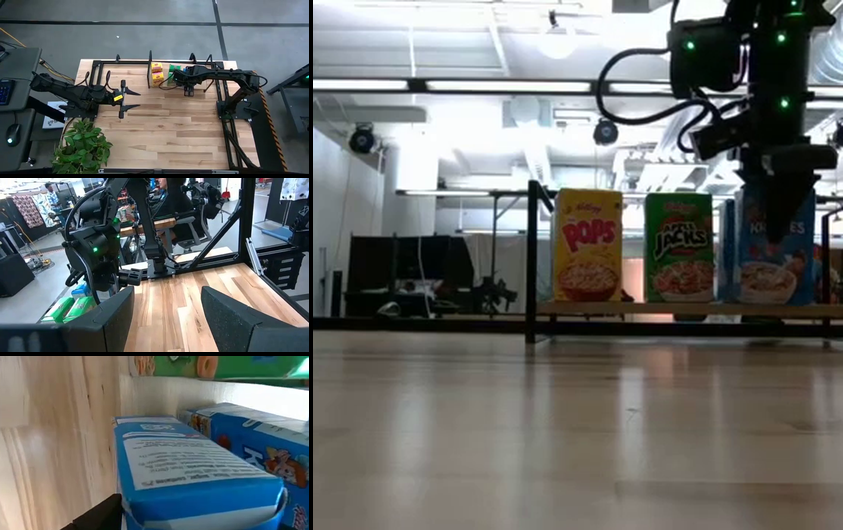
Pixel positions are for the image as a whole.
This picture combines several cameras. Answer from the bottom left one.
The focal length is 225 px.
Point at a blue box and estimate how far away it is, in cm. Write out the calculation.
Location: (200, 498)
Edge pixels: (122, 502), (285, 502)
Size in pixels = 285 - 122 = 163 px
True size ≈ 4.6 cm
Distance = focal length · true size / size in pixels = 225 · 4.6 / 163 = 6.3 cm
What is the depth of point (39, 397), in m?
0.177
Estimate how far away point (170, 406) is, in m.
0.173
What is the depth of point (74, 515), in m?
0.220
